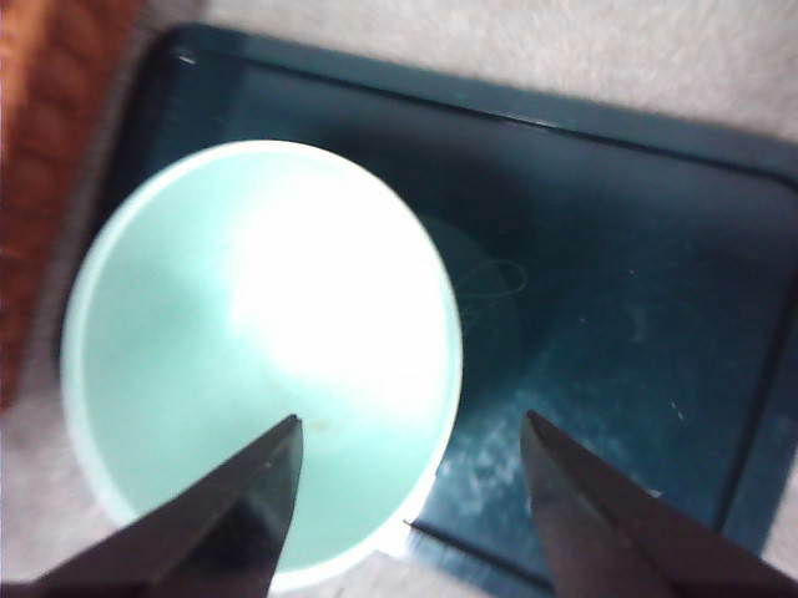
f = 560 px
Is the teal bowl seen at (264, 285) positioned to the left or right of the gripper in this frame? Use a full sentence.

With the gripper as reference, the teal bowl sits to the left.

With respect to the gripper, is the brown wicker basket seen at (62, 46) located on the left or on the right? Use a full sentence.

The side of the gripper that the brown wicker basket is on is the left.

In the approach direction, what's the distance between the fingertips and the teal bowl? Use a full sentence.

Along where the gripper points, the separation between its tips and the teal bowl is 9.3 cm.

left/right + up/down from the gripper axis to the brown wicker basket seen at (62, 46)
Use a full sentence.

The in-plane displacement from the gripper axis to the brown wicker basket seen at (62, 46) amounts to 12.6 cm to the left and 8.3 cm up.

